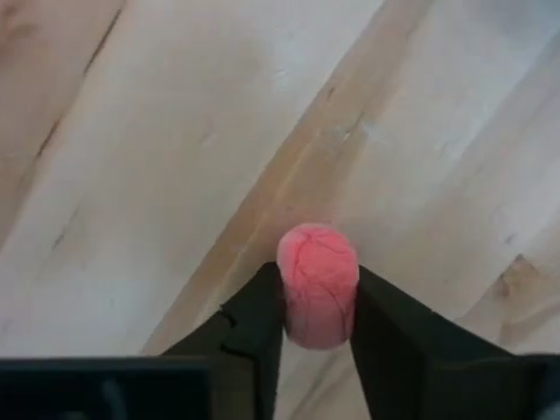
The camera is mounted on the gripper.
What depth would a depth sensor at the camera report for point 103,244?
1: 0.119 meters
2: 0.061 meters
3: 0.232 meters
1
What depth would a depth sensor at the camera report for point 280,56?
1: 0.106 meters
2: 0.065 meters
1
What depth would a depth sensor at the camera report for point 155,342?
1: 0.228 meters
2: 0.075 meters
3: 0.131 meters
3
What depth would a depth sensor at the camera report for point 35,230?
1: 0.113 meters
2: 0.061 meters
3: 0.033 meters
1
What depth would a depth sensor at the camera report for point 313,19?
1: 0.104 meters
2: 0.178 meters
1
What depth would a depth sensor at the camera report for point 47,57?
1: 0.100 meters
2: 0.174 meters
1
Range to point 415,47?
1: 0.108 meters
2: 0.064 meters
1
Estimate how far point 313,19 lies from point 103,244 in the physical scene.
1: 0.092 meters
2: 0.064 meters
1
